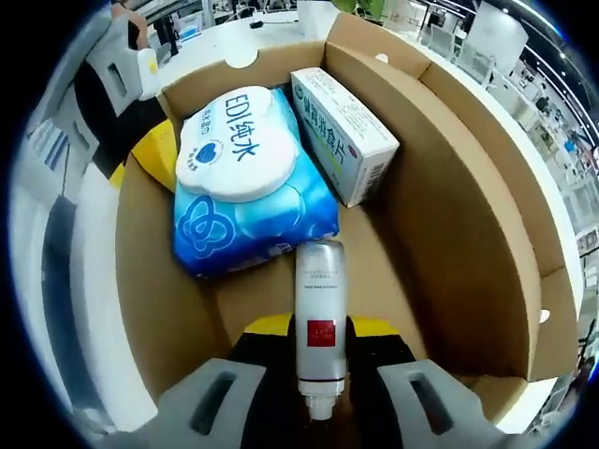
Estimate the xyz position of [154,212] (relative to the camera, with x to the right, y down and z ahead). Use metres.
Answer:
(-0.090, -0.009, 0.085)

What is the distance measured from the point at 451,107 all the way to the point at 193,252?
11.33 inches

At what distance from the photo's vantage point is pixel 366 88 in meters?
0.107

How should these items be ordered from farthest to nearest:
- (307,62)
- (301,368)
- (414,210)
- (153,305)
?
(307,62), (414,210), (301,368), (153,305)

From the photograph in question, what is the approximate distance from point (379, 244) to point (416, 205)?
0.048 metres

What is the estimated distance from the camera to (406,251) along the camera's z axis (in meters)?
0.130

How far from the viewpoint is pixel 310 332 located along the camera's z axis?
0.097 m

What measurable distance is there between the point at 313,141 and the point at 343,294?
125mm

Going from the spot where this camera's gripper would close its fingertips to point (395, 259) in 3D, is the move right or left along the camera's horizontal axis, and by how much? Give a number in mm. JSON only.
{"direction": "right", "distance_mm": 50}

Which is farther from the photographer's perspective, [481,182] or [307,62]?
[307,62]

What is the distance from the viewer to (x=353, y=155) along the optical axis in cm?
10.6

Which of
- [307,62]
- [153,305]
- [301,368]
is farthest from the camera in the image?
[307,62]

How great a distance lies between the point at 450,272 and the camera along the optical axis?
9.1cm

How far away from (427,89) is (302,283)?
25.4 cm

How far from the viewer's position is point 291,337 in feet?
0.297

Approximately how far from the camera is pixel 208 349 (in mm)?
87

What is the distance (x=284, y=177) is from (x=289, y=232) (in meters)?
0.029

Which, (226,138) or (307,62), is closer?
(226,138)

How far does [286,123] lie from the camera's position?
11.7 cm

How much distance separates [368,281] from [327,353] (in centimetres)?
6.1

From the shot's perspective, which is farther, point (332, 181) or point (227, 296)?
point (332, 181)

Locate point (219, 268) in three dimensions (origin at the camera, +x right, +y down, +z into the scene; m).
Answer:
(-0.056, 0.024, 0.107)

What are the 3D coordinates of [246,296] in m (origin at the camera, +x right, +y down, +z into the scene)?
(-0.047, 0.047, 0.127)

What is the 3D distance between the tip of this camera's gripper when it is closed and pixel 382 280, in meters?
0.043

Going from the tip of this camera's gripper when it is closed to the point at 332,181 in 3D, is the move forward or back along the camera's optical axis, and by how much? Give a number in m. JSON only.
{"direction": "forward", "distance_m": 0.030}

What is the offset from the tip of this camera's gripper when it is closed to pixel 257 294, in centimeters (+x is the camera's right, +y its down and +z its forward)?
(-5.0, -1.0, 0.1)

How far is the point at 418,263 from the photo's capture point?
0.118 metres
